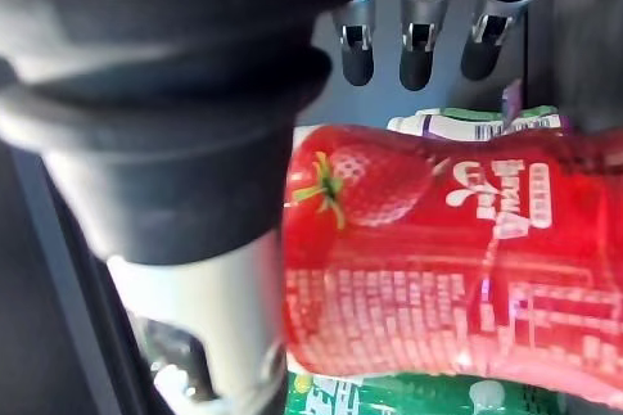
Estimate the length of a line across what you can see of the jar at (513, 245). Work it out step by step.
Real span: about 5.7 cm
Edges: (513, 132), (513, 380)
Span in pixels = 380 - 132 = 248 px
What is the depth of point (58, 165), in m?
0.055
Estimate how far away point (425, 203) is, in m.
0.088
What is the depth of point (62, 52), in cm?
4.5
